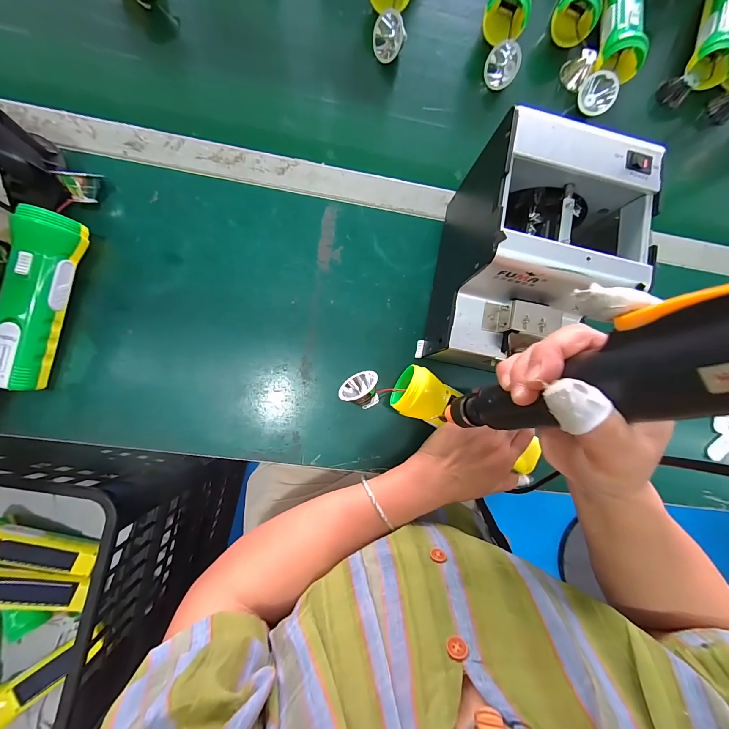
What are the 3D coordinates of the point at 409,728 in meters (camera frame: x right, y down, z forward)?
(0.023, 0.185, 0.163)

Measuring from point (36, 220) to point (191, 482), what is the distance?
1.648 ft

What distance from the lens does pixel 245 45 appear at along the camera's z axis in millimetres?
687

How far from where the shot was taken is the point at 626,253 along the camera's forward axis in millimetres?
253

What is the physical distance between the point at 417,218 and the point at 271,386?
253mm

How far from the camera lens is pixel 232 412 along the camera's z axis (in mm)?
340

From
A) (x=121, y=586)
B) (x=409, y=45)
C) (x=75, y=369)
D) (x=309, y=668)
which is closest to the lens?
(x=309, y=668)

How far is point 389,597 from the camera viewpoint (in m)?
0.23

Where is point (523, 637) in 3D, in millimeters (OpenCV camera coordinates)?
(99, 170, 199)

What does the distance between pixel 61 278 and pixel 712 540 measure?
2.45 metres

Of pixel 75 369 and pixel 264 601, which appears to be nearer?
pixel 264 601

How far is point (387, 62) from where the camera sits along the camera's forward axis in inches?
15.33

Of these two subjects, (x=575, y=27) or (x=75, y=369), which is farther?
(x=575, y=27)

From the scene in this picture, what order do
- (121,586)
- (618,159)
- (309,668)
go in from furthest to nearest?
(121,586) → (618,159) → (309,668)

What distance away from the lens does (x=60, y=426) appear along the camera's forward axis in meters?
0.32

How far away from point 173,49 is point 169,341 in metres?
0.37

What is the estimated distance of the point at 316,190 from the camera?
1.184 feet

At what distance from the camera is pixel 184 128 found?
444 millimetres

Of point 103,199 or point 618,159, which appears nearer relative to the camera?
point 618,159

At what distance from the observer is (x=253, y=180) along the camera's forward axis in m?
0.36

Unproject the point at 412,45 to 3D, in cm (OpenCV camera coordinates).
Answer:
(6.0, -40.0, 40.1)

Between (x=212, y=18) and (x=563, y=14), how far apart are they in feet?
1.94

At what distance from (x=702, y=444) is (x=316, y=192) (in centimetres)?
55.4
